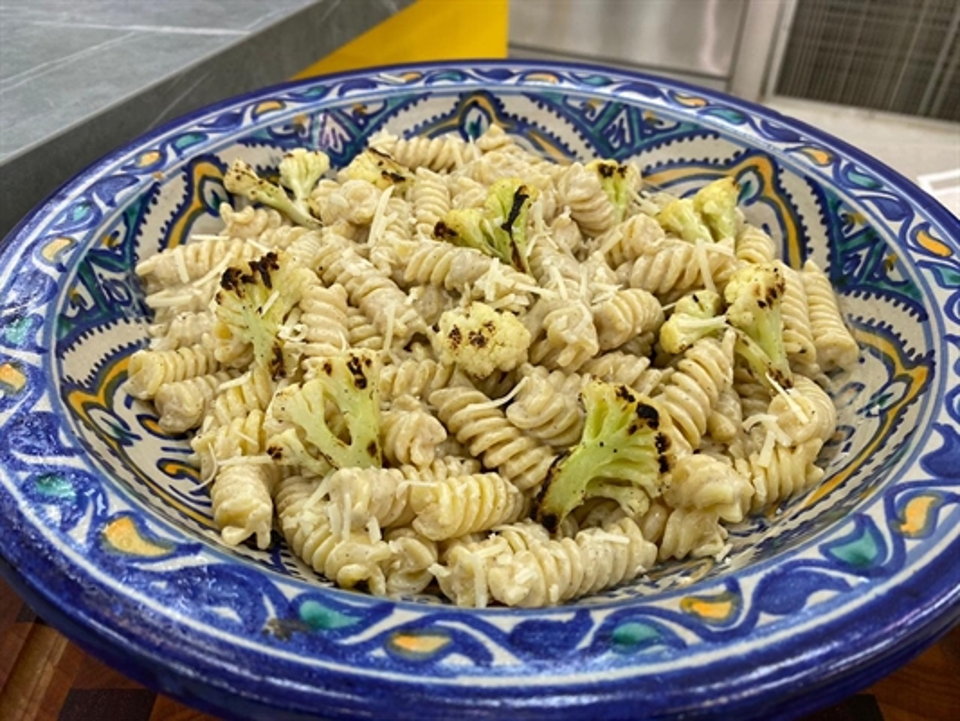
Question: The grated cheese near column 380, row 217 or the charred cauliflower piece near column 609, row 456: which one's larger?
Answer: The charred cauliflower piece.

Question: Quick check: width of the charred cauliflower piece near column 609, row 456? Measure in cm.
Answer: 3.1 centimetres.

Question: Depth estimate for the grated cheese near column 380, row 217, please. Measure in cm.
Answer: 50.3 centimetres.

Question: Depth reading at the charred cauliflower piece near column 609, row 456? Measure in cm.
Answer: 41.8 centimetres.

